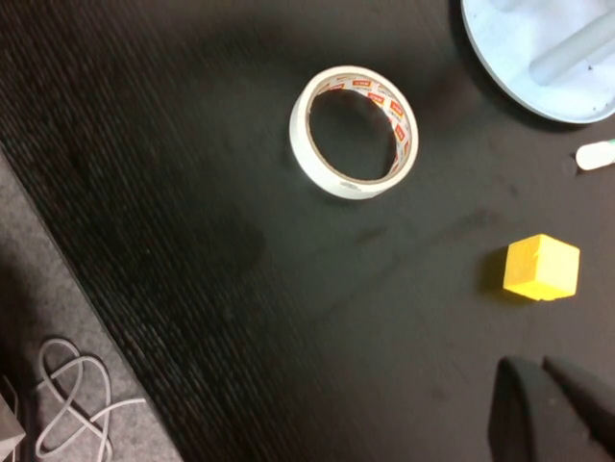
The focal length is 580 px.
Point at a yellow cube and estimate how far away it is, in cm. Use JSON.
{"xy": [541, 267], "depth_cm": 41.4}
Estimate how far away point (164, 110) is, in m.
0.372
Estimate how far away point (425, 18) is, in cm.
46.8
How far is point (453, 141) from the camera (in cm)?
45.2
